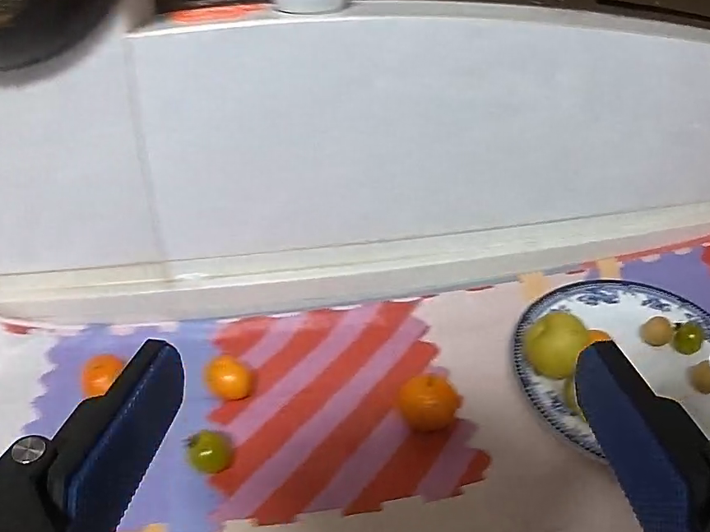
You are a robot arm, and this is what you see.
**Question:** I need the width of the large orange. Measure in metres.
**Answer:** 0.040 m

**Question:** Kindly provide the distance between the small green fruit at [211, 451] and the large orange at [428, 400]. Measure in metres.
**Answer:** 0.141 m

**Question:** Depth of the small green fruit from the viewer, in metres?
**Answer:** 0.272 m

